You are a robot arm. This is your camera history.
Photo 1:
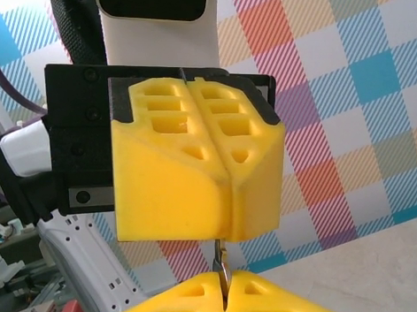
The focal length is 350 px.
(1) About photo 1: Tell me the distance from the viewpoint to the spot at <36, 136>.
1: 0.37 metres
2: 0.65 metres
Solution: 1: 0.37 metres
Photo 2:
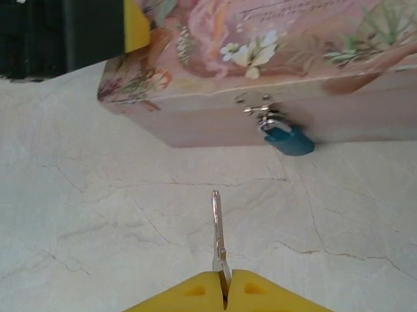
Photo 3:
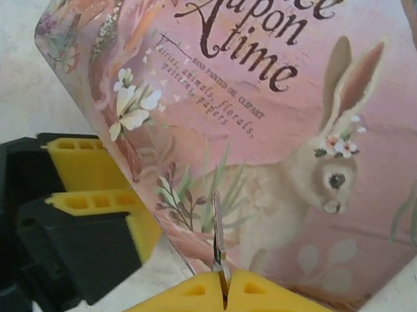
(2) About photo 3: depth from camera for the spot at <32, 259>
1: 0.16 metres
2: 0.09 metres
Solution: 1: 0.16 metres
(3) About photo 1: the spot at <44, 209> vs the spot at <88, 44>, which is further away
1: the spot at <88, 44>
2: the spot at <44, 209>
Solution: 2: the spot at <44, 209>
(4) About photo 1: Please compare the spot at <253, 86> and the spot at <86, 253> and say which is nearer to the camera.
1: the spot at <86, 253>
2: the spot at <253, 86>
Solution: 2: the spot at <253, 86>
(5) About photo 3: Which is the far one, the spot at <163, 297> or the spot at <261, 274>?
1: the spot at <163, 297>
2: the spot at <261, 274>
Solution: 2: the spot at <261, 274>
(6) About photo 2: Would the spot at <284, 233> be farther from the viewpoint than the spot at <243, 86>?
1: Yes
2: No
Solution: 1: Yes
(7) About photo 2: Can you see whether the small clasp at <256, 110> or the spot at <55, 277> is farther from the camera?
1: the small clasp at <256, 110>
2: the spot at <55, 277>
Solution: 2: the spot at <55, 277>
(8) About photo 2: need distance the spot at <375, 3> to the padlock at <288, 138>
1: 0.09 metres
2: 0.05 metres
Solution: 1: 0.09 metres
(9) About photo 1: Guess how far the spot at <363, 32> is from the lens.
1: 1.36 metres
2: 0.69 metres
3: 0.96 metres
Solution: 2: 0.69 metres
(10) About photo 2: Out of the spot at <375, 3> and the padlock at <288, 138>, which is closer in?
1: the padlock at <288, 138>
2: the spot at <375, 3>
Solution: 2: the spot at <375, 3>
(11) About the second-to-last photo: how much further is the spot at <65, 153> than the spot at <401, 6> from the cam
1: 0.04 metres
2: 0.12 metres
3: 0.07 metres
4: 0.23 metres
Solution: 4: 0.23 metres
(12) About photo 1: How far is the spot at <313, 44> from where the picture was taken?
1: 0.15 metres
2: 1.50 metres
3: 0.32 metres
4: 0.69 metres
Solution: 4: 0.69 metres
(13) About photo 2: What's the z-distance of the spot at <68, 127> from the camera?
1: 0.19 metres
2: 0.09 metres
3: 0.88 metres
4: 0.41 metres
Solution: 4: 0.41 metres
